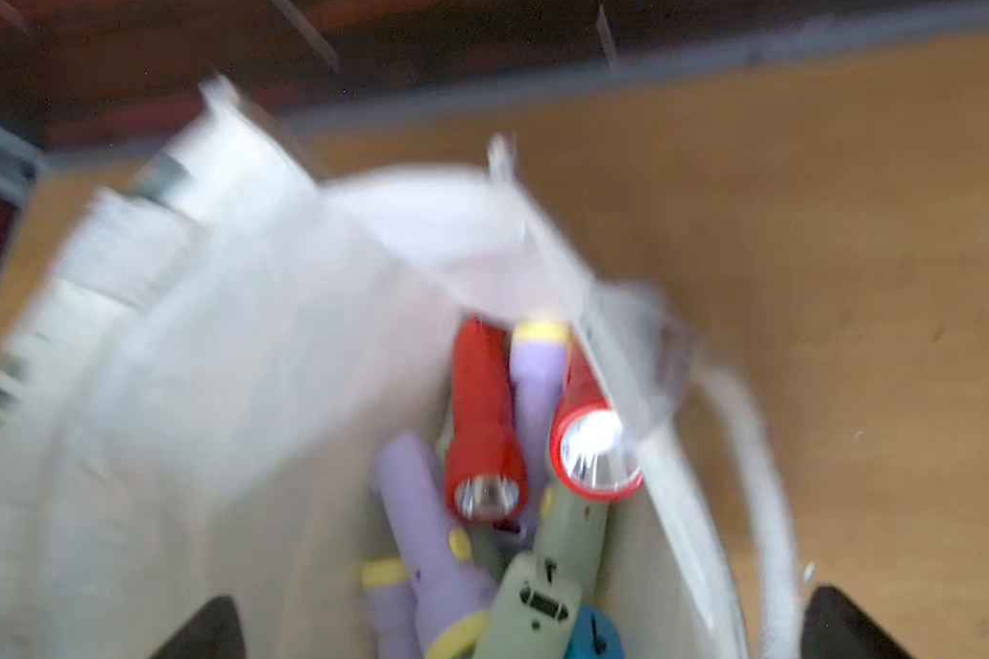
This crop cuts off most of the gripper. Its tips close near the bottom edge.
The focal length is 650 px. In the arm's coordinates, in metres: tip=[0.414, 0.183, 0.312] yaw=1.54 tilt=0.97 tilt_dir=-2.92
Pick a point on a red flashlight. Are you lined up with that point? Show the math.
Red flashlight: at (488, 475)
Where the gripper would land if it went straight down: (685, 616)
Error right in the image ≈ -0.091 m
Error up in the image ≈ 0.063 m
Image right, in the arm's axes = (cos(yaw), sin(yaw)) = (cos(1.54), sin(1.54)) = (0.031, 1.000)
Image up, in the arm's axes = (-sin(yaw), cos(yaw)) = (-1.000, 0.031)
Move = error right × image right + error up × image up = -0.091 × (0.031, 1.000) + 0.063 × (-1.000, 0.031) = (-0.066, -0.089) m
Goal = tip + move = (0.414, 0.183) + (-0.066, -0.089) = (0.348, 0.094) m
Length of the move = √((-0.066)² + (-0.089)²) = 0.111 m
Lined up (within 0.02 m)? 0.111 ≥ 0.02, so no
